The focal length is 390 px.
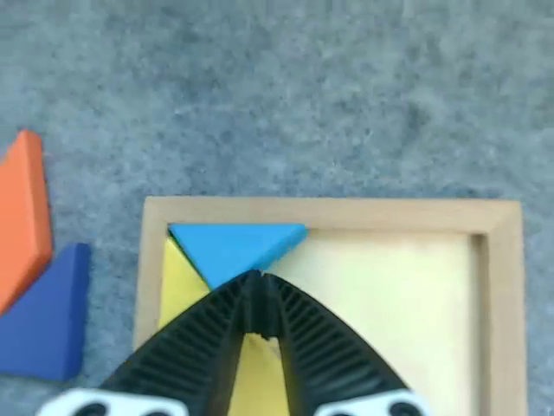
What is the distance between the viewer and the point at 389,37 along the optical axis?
0.14 metres

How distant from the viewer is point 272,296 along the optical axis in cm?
11.3

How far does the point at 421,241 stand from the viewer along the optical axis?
0.405 feet

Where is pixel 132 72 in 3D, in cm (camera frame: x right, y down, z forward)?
(-6.0, -5.3, 15.2)

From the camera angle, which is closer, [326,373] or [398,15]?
[326,373]

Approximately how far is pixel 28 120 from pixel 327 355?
14.9cm

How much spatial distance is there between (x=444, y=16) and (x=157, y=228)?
0.12 meters

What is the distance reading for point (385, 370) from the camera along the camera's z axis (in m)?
0.09

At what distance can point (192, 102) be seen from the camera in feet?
0.48

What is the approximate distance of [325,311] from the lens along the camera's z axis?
0.10 metres

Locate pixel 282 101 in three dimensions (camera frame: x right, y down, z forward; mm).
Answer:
(-2, -38, 140)

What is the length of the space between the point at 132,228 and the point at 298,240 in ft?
0.21

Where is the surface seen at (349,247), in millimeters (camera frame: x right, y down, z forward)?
(20, 13, 127)

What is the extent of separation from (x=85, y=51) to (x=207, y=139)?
65 mm

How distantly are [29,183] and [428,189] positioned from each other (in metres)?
0.14

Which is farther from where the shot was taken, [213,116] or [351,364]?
[213,116]

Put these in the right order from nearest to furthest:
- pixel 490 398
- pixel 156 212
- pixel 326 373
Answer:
pixel 326 373 < pixel 490 398 < pixel 156 212

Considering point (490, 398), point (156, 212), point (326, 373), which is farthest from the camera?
point (156, 212)

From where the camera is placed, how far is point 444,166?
0.418ft

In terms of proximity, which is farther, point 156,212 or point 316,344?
point 156,212

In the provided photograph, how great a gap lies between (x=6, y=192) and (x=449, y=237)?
158 mm

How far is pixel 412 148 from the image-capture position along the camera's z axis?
130 millimetres

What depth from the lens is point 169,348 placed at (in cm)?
9.0
